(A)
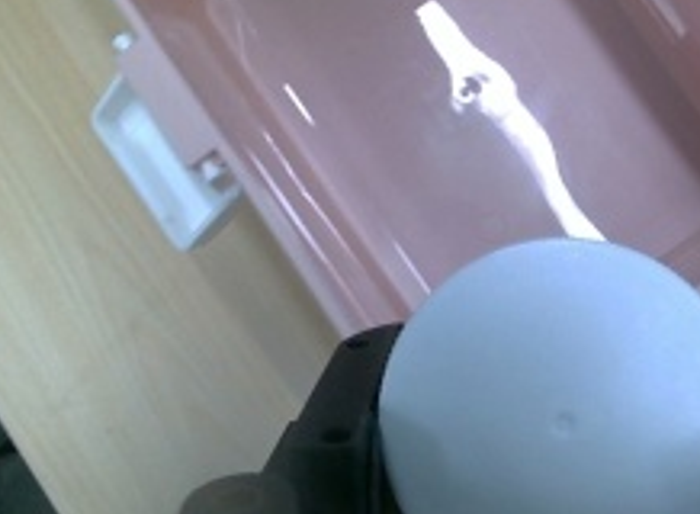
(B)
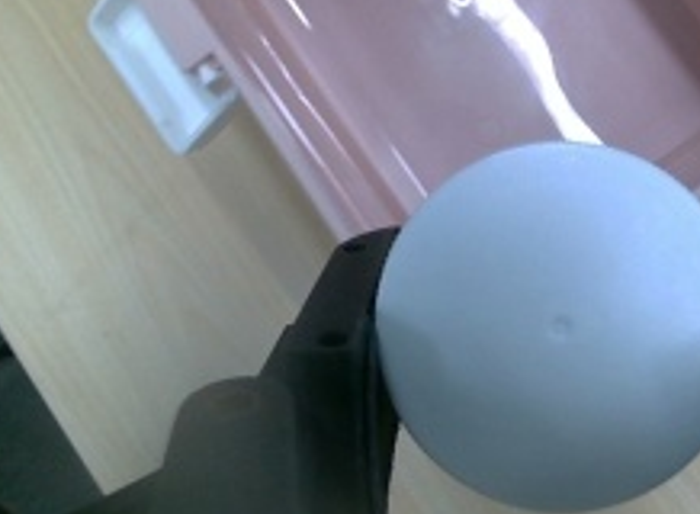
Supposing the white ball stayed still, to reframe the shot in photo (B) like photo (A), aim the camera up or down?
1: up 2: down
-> 1
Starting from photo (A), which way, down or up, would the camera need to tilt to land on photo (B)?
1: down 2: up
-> 1
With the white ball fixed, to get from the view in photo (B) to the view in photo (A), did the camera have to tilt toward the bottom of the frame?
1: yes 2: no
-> 2
